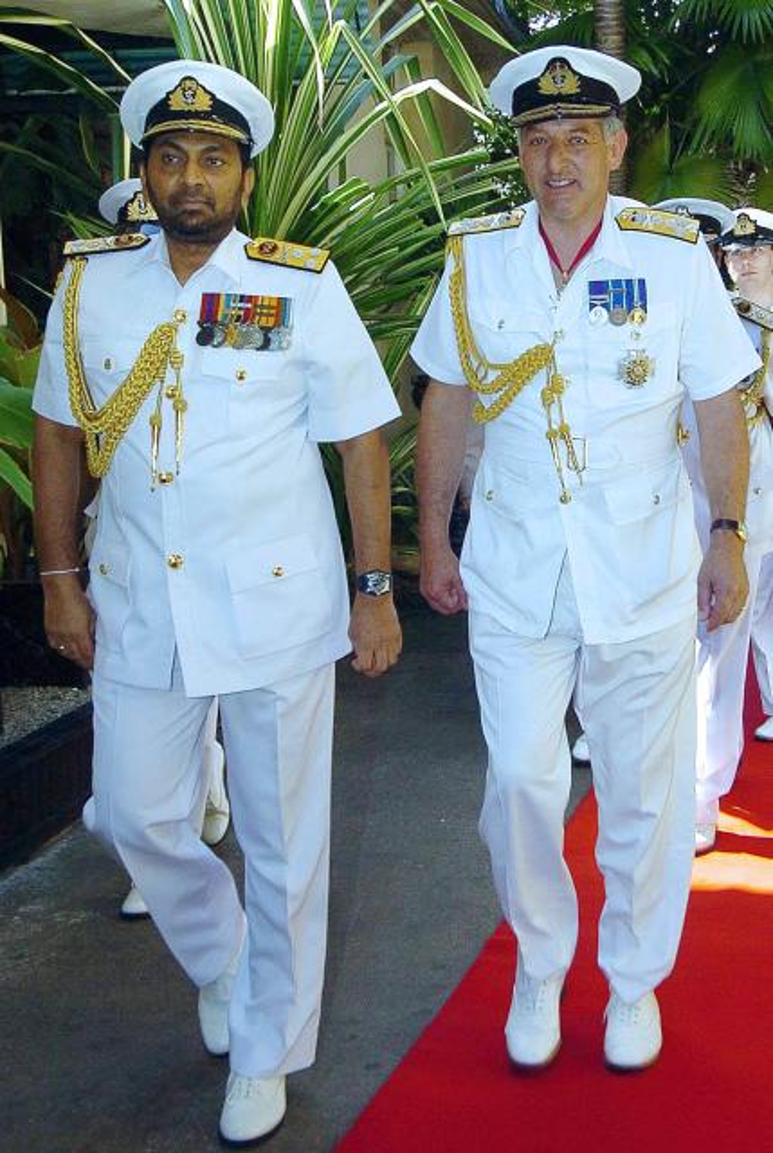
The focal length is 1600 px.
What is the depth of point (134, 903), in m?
4.234
